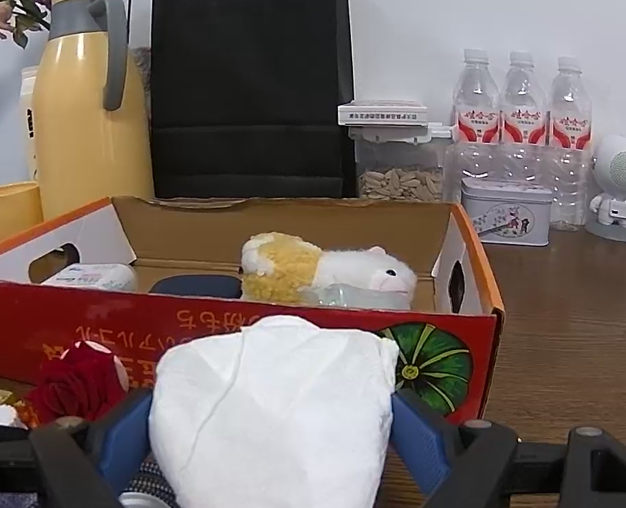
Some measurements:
Prompt: Depth-wise, the spot at [208, 119] or the spot at [131, 340]: which comes first? Format: JSON
Response: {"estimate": "spot at [131, 340]"}

Prompt: How far back from the spot at [197, 399] is the spot at [136, 188] along the optical axis? (in inches) Format: JSON
Response: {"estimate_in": 17.2}

Prompt: At what distance from the camera does the spot at [197, 403] appear? (in inches) Format: JSON
Response: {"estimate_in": 4.8}

Prompt: So how far away from us is the spot at [106, 374] in this picture? (in inches) Format: JSON
Response: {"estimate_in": 9.2}

Prompt: Estimate the camera's range to the spot at [139, 86]. (in inches) Format: JSON
Response: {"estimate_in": 21.7}

